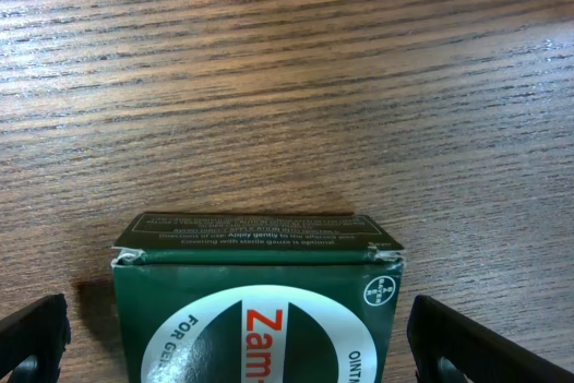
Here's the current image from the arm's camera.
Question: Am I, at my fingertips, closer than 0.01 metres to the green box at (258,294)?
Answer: no

